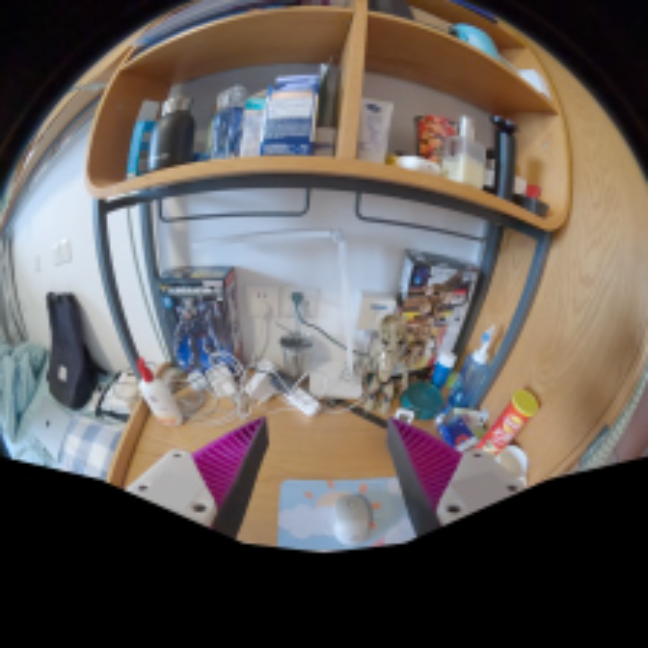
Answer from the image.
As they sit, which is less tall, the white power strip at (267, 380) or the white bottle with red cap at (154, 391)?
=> The one that's less tall is the white power strip.
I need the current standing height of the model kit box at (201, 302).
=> As it sits, the model kit box at (201, 302) is 12.0 inches tall.
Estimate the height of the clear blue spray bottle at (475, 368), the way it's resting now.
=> The clear blue spray bottle at (475, 368) rises 9.9 inches from the table.
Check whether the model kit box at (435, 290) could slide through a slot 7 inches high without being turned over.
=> no
